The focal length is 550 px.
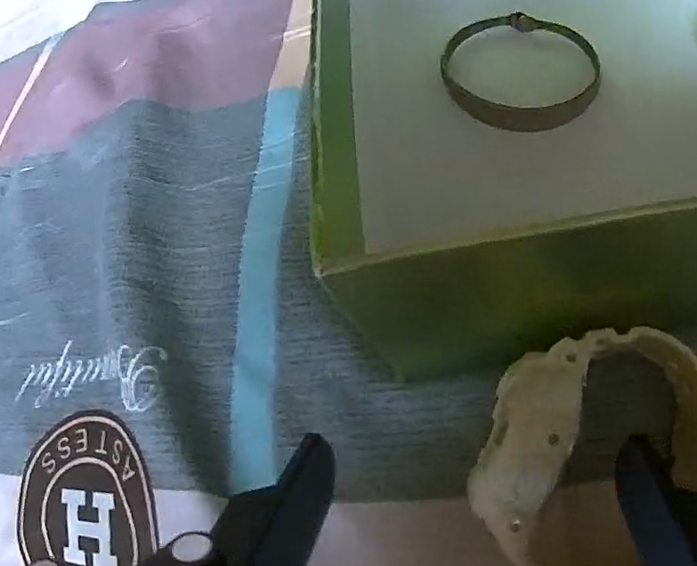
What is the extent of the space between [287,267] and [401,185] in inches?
1.78

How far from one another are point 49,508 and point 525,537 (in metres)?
0.164

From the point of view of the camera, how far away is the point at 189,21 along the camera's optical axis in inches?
10.02

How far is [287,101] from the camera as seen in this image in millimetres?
211

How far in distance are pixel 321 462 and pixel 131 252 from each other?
0.411ft

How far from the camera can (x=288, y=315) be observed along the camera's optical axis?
0.170m

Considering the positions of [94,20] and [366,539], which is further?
[94,20]

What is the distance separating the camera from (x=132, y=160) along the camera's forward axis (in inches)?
8.51

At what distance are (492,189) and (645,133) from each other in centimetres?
5.8

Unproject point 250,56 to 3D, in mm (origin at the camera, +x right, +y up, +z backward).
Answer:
(-48, 101, -230)

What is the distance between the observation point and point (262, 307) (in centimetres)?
17.3

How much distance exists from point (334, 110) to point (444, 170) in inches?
2.61

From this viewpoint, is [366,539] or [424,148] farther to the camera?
[424,148]

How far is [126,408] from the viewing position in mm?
169

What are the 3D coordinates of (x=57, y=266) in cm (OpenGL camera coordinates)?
(-12.5, 0.8, -20.9)

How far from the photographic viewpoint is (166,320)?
0.180 meters

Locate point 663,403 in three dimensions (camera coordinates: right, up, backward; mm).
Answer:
(83, -33, -127)

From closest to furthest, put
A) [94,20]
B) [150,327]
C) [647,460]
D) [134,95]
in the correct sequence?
1. [647,460]
2. [150,327]
3. [134,95]
4. [94,20]

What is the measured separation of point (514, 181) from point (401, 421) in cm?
8.2

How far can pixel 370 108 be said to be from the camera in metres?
0.195

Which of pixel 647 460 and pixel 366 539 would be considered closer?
pixel 647 460

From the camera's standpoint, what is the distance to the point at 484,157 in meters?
0.173

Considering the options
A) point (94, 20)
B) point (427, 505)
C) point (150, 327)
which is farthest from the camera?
point (94, 20)
